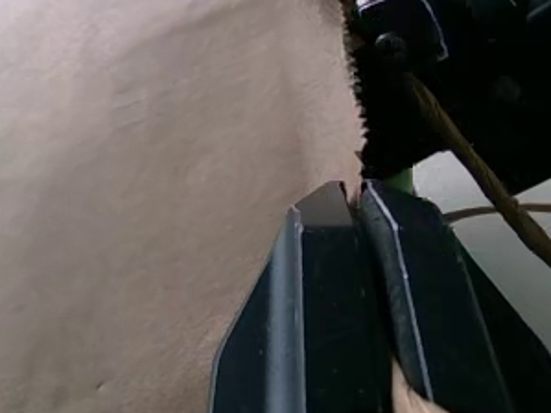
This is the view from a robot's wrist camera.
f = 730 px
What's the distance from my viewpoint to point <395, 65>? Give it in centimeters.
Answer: I'd estimate 14.4 centimeters.
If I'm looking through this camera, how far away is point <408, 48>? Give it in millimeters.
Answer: It's 143 millimeters away.
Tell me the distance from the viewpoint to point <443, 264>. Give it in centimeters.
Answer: It's roughly 7.2 centimeters from the lens.
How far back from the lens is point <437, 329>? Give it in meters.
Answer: Estimated at 0.065 meters.
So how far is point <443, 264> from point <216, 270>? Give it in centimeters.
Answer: It's about 4.9 centimeters.
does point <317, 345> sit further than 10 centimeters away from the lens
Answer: no
